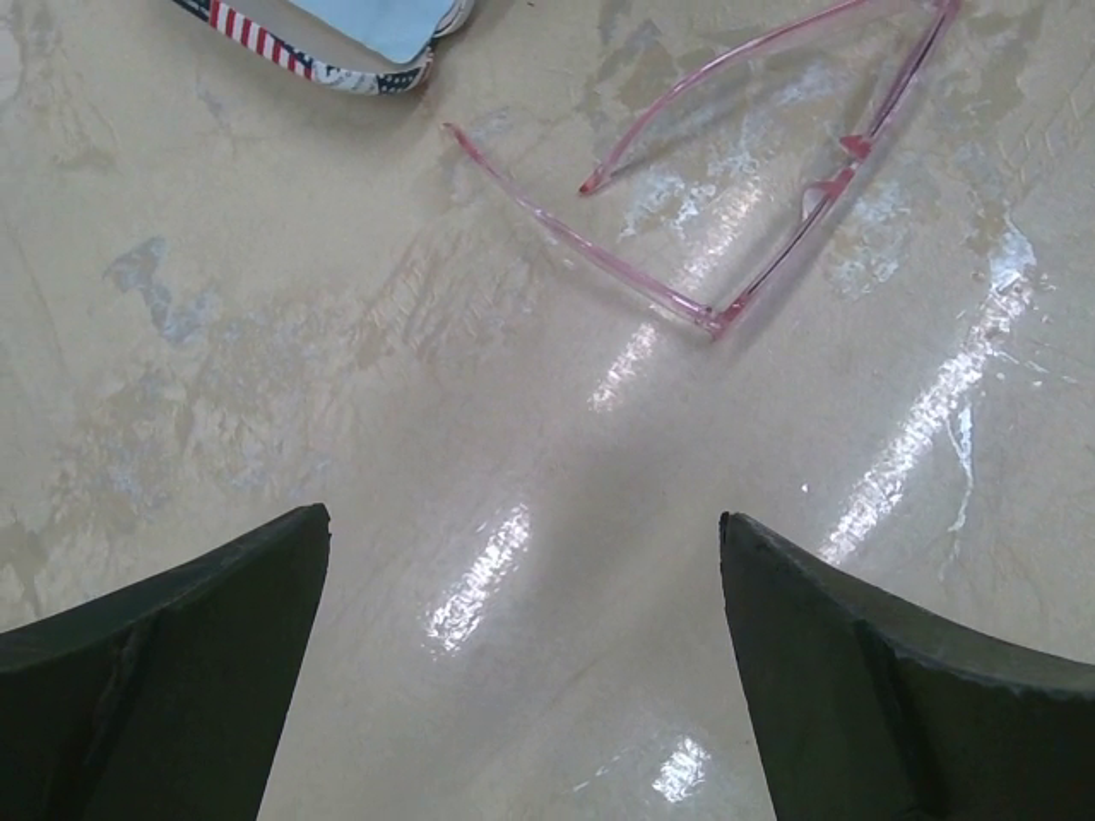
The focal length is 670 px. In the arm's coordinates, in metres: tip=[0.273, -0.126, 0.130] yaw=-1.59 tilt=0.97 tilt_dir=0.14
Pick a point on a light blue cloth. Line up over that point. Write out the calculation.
Light blue cloth: at (397, 29)
Where the gripper would land: (597, 510)
Gap right in the picture ≈ -0.083 m
Gap up in the picture ≈ 0.201 m
Picture right, in the arm's axes = (cos(yaw), sin(yaw)) = (cos(-1.59), sin(-1.59)) = (-0.019, -1.000)
Picture up, in the arm's axes = (-sin(yaw), cos(yaw)) = (1.000, -0.019)
Move = gap right * picture right + gap up * picture up = -0.083 * (-0.019, -1.000) + 0.201 * (1.000, -0.019) = (0.203, 0.079) m
Target = tip + move = (0.273, -0.126) + (0.203, 0.079) = (0.476, -0.047) m
Length of the move = sqrt(0.203^2 + 0.079^2) = 0.218 m
Lined up to begin with (within 0.02 m)? 0.218 >= 0.02, so no
